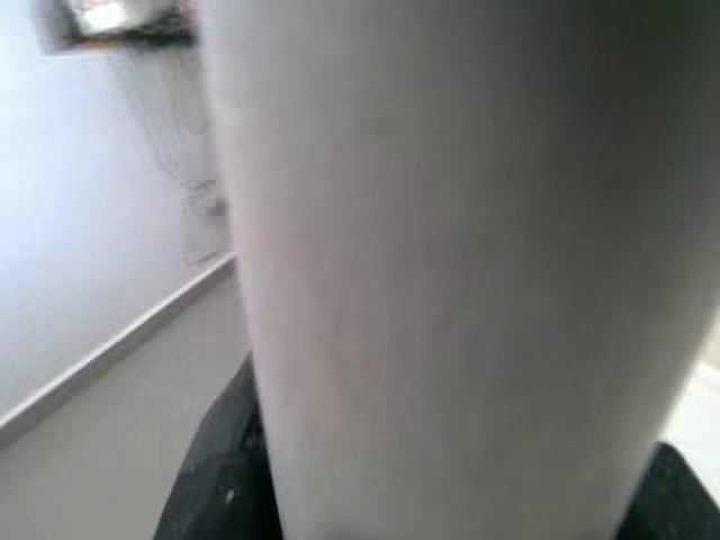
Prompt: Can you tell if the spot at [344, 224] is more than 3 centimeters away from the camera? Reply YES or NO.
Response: YES

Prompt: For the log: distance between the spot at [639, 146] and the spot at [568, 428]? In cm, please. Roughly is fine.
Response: 3 centimeters

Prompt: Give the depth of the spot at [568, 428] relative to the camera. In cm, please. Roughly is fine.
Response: 5 centimeters

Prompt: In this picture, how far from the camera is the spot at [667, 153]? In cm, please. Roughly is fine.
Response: 4 centimeters

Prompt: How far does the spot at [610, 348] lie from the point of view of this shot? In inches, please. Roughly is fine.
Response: 2 inches

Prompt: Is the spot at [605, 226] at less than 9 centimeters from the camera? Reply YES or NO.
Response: YES

